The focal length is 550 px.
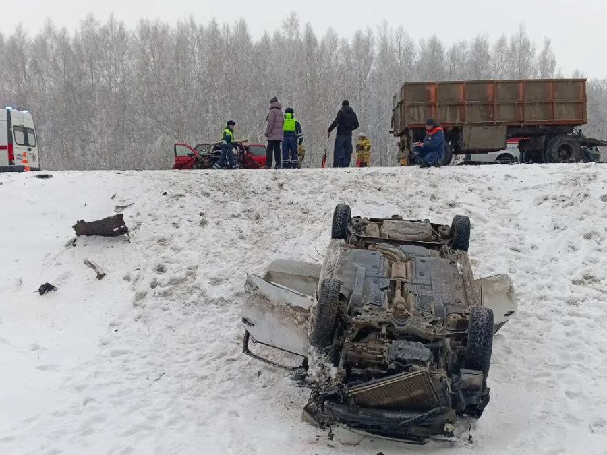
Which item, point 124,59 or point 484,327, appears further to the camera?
point 124,59

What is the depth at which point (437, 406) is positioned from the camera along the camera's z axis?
13.7 feet

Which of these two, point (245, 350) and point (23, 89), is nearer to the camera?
point (245, 350)

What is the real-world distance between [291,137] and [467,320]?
31.9ft

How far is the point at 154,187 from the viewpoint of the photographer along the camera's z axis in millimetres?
10245

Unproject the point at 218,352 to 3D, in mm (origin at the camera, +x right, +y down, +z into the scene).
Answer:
(-983, 1444, 6442)

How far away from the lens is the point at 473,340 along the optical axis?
4.46 meters

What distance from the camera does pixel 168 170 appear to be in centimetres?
1142

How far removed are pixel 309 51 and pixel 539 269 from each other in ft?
117

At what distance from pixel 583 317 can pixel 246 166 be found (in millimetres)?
11010

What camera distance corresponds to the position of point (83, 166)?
3736 centimetres

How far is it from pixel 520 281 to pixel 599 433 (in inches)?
125

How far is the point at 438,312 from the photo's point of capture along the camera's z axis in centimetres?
496

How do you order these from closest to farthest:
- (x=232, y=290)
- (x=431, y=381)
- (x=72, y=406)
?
(x=431, y=381), (x=72, y=406), (x=232, y=290)

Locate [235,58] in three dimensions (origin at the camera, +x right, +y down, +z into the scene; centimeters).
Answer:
(-471, -1184, 3884)

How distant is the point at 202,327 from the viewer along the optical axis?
6924 millimetres

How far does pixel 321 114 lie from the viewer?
37.4 metres

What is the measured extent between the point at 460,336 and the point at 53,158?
3789 centimetres

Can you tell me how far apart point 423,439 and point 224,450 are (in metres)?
1.62

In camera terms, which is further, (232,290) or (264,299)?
(232,290)

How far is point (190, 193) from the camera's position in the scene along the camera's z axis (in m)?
10.2

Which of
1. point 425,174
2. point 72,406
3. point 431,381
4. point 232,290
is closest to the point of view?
point 431,381

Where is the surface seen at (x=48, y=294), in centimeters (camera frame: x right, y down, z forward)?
(-332, 88, 740)
